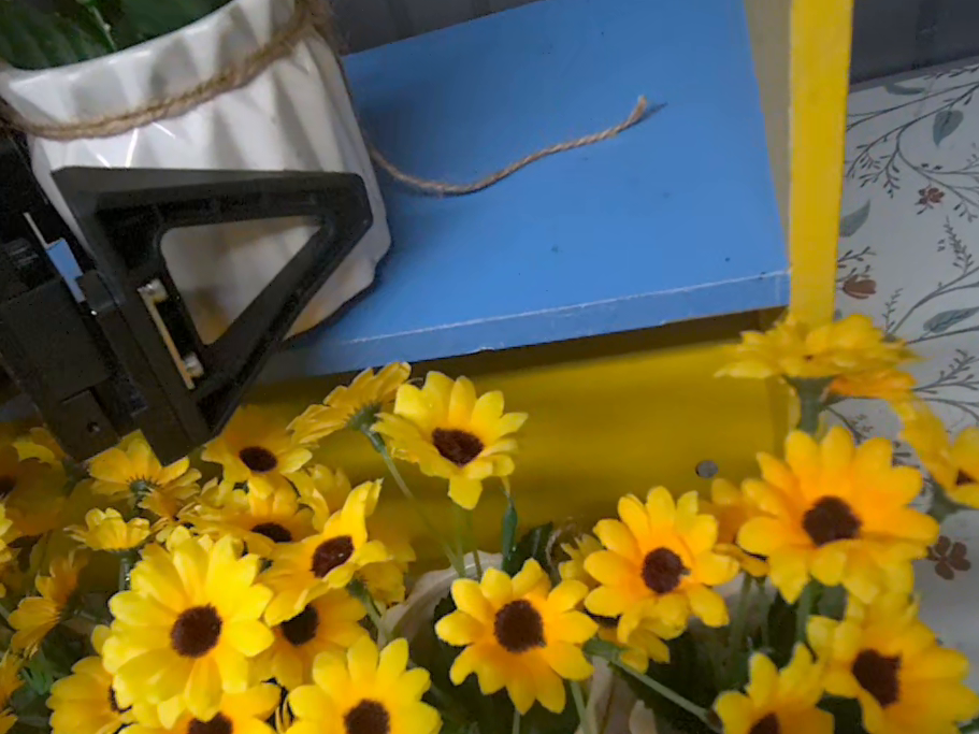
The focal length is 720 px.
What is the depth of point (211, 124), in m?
0.19
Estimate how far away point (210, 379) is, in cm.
19.7
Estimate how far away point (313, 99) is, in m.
0.20
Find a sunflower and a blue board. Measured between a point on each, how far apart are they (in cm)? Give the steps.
Sunflower: pixel (834, 524), depth: about 15.0 cm
Blue board: pixel (627, 233), depth: about 22.6 cm
Offset in the image plane: about 8.6 cm
Depth offset = 22.6 - 15.0 = 7.6 cm
Straight-line distance = sqrt(offset in the image plane^2 + depth offset^2) = sqrt(8.6^2 + 7.6^2) = 11.5 cm
